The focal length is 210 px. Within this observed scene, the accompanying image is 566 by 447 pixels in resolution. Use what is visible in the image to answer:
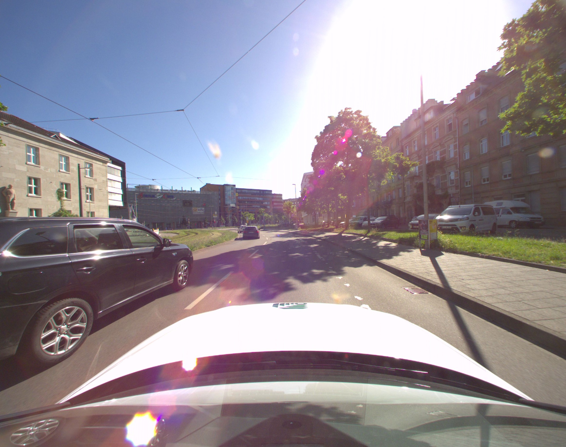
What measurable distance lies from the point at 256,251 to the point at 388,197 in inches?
1737

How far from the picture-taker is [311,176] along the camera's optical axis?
2263 centimetres

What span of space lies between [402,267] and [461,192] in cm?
2966

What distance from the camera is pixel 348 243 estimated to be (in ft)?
43.7

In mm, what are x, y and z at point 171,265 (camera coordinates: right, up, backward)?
(-2508, -919, -4589)

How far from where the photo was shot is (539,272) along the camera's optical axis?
4.62 m

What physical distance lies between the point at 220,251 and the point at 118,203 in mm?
69667

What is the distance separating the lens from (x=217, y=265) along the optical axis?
778 centimetres

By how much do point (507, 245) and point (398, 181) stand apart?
40.0 m

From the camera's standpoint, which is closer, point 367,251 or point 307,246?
point 367,251

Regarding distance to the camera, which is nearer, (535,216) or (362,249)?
(362,249)

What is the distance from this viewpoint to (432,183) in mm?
33150

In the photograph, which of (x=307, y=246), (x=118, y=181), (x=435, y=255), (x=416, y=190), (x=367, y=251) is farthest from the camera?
(x=118, y=181)

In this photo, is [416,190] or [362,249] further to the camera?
[416,190]

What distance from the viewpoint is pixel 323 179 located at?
20.3 metres

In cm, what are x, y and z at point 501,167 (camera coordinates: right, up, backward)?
(2298, 581, -2271)

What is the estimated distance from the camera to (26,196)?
23.3 meters

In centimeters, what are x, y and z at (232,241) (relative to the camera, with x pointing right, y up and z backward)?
(-496, -171, -1935)

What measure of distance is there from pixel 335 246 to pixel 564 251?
8691 mm

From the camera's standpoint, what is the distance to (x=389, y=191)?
47.1 meters

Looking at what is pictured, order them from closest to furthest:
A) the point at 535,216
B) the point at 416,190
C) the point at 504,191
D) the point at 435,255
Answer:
the point at 435,255 → the point at 535,216 → the point at 504,191 → the point at 416,190

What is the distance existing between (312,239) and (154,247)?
1634cm

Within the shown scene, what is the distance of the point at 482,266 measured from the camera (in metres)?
5.43
